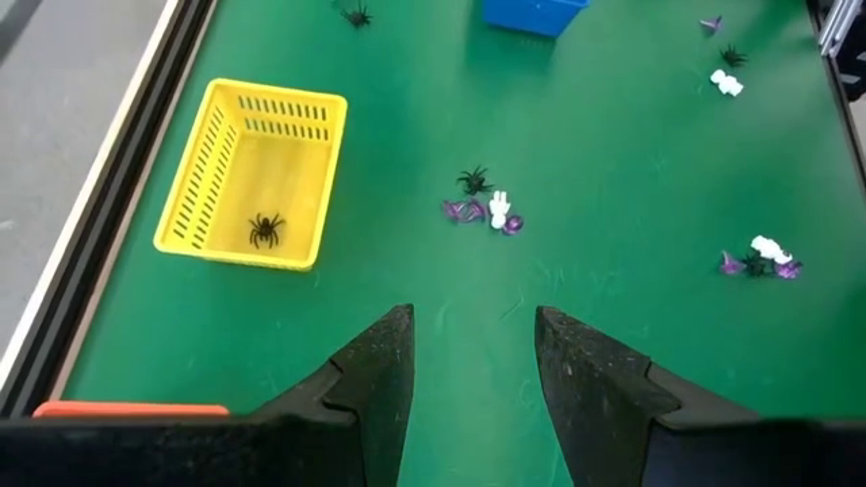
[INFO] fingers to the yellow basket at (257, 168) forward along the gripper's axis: 11.6 inches
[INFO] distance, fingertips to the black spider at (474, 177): 12.6 inches
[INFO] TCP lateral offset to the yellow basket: left 6.8 inches
